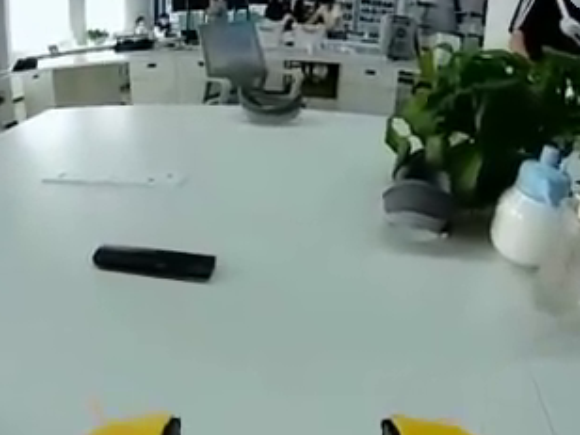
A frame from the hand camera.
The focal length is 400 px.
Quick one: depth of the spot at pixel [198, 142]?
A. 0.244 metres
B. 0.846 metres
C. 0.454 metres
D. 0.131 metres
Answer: B. 0.846 metres
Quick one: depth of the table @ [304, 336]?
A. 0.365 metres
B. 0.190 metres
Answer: A. 0.365 metres
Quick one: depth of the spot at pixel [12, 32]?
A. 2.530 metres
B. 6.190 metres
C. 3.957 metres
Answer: C. 3.957 metres
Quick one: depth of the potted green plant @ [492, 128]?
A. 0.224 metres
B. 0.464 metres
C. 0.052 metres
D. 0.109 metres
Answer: B. 0.464 metres
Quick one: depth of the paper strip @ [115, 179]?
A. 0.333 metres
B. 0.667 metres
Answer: B. 0.667 metres
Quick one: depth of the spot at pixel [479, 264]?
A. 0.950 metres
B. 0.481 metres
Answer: B. 0.481 metres
